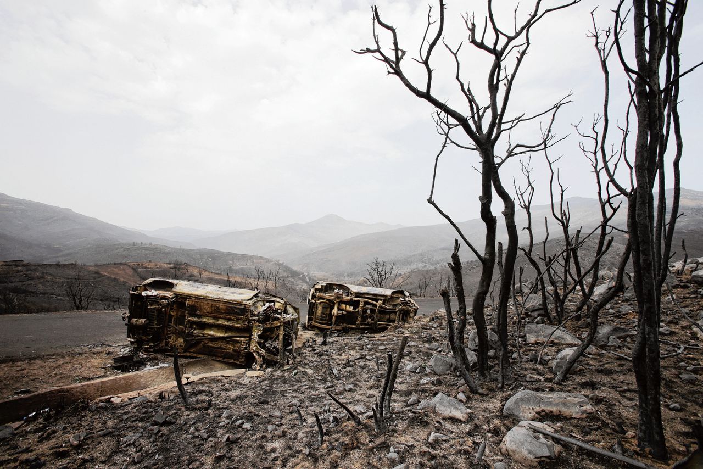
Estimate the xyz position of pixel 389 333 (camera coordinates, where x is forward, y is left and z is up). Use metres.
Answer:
(8.26, -1.04, -2.69)

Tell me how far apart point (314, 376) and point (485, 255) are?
3428 mm

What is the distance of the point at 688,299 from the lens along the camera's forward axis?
19.8 feet

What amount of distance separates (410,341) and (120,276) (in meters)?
27.3

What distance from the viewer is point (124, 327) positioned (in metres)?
9.96

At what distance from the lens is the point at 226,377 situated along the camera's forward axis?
16.8 ft

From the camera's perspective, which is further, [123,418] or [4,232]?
[4,232]

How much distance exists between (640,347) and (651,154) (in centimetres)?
152

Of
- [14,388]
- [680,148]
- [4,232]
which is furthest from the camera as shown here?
[4,232]

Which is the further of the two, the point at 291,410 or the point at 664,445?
the point at 291,410

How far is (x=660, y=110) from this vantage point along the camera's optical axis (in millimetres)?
2551

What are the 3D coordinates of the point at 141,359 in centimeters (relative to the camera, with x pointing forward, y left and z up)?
(648, 450, -267)

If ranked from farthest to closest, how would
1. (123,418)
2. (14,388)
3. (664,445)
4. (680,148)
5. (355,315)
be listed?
1. (355,315)
2. (14,388)
3. (123,418)
4. (680,148)
5. (664,445)

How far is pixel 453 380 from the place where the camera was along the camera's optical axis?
4.23 meters

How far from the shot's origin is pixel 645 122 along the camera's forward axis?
2.34m

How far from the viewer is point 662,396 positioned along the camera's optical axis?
10.1 feet

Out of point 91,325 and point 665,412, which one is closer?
point 665,412

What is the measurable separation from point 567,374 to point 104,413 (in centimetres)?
587

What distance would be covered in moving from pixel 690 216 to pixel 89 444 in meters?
71.9

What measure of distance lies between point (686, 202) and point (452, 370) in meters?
100

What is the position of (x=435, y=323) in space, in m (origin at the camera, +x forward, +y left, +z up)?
(8.74, -2.43, -2.58)

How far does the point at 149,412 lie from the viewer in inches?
150

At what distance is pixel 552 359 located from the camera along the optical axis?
4.60 m
